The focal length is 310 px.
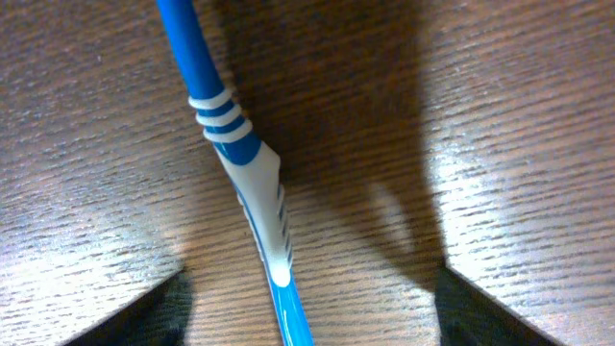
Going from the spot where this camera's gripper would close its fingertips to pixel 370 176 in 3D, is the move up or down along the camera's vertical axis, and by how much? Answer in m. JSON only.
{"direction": "up", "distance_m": 0.034}

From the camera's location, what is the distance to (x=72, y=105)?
2.71 inches

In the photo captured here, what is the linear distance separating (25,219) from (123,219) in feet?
0.090

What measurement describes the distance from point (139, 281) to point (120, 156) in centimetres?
4.4

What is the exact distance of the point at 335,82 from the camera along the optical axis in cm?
6.6

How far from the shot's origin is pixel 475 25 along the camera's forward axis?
61 mm

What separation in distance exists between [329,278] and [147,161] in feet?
0.200

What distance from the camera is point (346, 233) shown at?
0.284 feet

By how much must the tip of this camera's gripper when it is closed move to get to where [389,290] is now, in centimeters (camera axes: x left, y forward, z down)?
(-2.7, 0.3, 0.3)

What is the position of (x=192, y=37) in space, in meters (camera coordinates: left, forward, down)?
(0.019, 0.052, -0.023)

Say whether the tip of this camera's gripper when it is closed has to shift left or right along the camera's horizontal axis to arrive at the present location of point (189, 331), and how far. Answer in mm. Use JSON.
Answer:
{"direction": "left", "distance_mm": 40}

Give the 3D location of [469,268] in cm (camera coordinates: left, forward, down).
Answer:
(-5.0, 9.3, 2.9)

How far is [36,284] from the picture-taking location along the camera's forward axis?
97mm

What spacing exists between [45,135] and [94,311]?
0.213ft

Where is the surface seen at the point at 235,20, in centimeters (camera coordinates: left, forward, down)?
(1.3, 6.0, -2.9)

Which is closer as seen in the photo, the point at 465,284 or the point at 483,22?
the point at 483,22

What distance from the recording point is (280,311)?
9.0 cm

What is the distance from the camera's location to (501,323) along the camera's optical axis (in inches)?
2.52

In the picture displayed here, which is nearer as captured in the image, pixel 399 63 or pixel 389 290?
pixel 399 63

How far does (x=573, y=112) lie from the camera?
0.227 ft

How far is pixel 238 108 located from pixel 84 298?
0.294 feet

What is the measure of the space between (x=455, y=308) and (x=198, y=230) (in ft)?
0.226

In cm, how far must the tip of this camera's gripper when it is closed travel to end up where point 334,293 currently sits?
1.1

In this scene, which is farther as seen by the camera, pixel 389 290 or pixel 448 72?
pixel 389 290

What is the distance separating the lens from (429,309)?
103mm
